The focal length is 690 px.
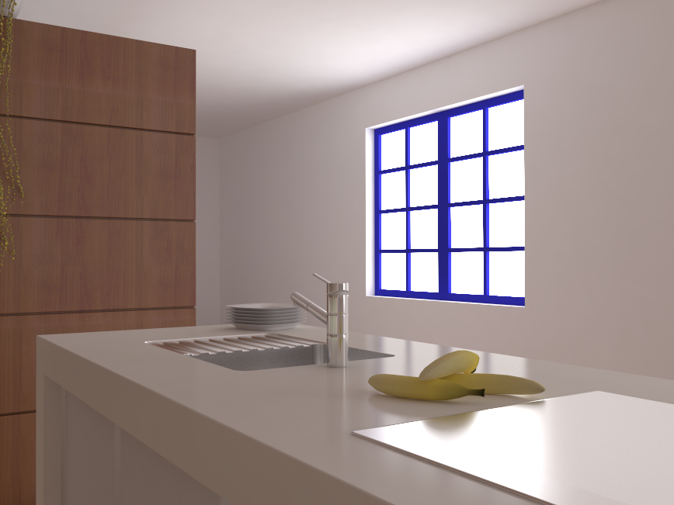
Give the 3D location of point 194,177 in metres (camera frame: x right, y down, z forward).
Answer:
(-0.66, -0.35, 3.19)

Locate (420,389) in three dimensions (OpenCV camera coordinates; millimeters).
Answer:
(127, 209, 1056)

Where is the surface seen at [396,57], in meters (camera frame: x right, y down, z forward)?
(0.43, -1.43, 5.04)

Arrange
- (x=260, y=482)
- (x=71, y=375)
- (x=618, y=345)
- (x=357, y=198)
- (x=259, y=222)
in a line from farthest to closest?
(x=259, y=222), (x=357, y=198), (x=618, y=345), (x=71, y=375), (x=260, y=482)

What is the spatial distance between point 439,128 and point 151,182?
278 cm

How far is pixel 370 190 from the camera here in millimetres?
5903

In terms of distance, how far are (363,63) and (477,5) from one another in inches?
52.1

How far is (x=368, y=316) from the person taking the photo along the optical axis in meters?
5.83

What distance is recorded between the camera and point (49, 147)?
283 cm

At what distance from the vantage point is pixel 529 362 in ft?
4.81

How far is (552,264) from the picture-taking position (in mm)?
4264

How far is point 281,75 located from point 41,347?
398 centimetres

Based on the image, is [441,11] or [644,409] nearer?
[644,409]

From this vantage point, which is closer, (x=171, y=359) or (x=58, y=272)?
(x=171, y=359)

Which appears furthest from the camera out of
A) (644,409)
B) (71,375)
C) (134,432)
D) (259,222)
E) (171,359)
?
(259,222)

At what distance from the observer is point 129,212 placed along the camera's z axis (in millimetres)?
3013

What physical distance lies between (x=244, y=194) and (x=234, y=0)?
398 cm

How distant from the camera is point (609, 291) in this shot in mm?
3941

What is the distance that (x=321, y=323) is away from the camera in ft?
21.1

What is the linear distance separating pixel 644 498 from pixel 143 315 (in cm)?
268

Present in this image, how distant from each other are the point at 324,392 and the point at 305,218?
5596 millimetres

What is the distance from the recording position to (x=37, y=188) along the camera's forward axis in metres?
2.80

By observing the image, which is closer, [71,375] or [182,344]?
[71,375]
